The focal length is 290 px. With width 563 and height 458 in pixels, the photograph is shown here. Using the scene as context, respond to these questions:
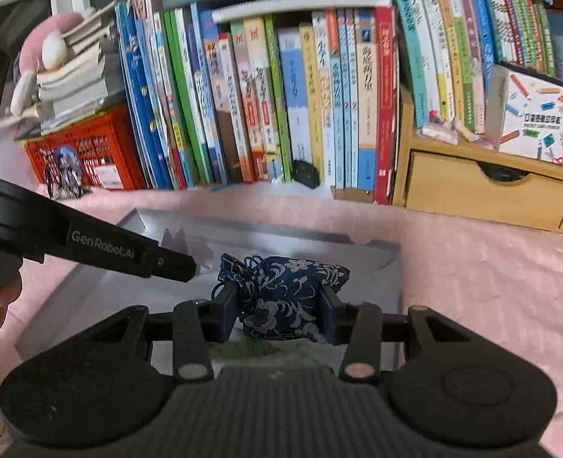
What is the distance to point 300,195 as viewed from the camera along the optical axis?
374 millimetres

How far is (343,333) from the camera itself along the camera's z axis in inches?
3.72

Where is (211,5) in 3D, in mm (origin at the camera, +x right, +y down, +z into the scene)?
(-82, -263, 253)

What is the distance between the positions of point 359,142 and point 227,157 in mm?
182

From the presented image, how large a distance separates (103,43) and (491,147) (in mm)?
497

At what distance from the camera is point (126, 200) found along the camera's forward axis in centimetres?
38.7

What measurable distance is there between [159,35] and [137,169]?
20.7cm

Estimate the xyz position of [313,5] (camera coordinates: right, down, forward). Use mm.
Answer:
(34, -232, 229)

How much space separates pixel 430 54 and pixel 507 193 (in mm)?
182

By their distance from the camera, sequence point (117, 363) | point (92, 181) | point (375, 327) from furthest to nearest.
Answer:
point (92, 181)
point (375, 327)
point (117, 363)

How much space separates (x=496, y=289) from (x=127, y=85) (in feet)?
1.65

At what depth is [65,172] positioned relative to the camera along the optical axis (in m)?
0.40

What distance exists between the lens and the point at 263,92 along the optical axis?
12.51 inches

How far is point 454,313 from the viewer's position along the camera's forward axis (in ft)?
0.67

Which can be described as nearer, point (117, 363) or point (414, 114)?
point (117, 363)

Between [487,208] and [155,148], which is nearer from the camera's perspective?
[487,208]

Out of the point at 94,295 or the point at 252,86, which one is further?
the point at 252,86

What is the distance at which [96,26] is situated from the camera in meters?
0.27

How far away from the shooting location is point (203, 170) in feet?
1.34

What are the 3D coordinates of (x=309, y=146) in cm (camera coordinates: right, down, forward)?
(3.7, -10.8, 36.6)

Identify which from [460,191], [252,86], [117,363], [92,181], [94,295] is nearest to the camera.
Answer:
[117,363]

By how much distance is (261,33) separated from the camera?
271 millimetres

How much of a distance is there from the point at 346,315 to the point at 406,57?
296 mm
